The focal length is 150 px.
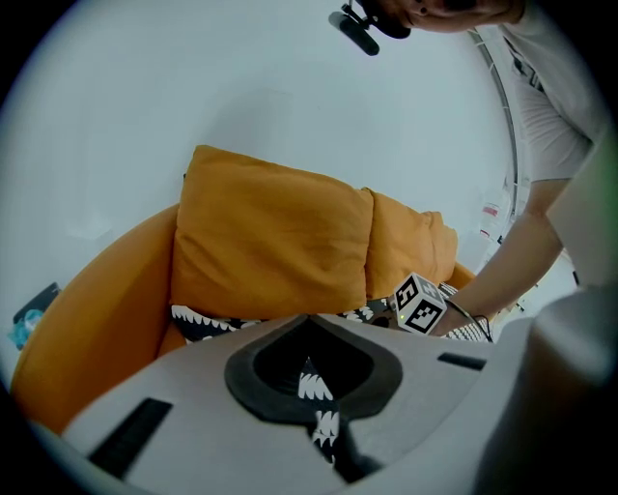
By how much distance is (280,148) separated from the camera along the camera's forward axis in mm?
419

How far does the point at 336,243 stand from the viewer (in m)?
0.339

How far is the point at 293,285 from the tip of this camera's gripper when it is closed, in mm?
191

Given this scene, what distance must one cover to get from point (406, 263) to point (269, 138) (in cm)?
60.6

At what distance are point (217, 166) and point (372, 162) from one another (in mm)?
549

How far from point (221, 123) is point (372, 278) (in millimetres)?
676

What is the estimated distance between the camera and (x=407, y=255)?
17.29 inches

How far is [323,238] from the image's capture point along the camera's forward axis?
32.4 cm

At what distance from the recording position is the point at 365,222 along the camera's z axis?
40.0 centimetres

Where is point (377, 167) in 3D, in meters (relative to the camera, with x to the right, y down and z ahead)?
(0.288, -0.329, 0.532)

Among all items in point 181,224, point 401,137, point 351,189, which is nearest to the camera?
point 181,224

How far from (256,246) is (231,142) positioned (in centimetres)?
36.4

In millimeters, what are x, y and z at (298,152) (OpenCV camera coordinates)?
(-31, -317, 439)

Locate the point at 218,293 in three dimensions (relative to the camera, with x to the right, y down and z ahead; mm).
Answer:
(-176, 93, 255)

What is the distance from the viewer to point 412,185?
2.012ft

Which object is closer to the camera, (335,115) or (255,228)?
(255,228)

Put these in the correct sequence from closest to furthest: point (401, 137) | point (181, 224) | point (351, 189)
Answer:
1. point (181, 224)
2. point (351, 189)
3. point (401, 137)

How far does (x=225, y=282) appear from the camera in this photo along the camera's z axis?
256mm

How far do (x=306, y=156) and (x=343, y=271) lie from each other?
394 mm

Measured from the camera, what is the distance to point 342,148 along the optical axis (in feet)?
1.531

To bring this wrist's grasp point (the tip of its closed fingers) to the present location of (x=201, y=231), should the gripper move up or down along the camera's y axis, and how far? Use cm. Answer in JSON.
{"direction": "up", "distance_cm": 8.3}

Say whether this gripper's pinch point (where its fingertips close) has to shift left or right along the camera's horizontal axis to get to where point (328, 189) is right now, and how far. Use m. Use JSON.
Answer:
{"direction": "right", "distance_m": 0.043}

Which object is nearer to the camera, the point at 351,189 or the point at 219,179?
the point at 219,179

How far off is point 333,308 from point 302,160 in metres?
0.468

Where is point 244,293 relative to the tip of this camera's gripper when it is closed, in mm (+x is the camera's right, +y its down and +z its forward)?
(-132, 39, 156)

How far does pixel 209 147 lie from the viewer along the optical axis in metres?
0.265

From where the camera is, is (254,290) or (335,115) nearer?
(254,290)
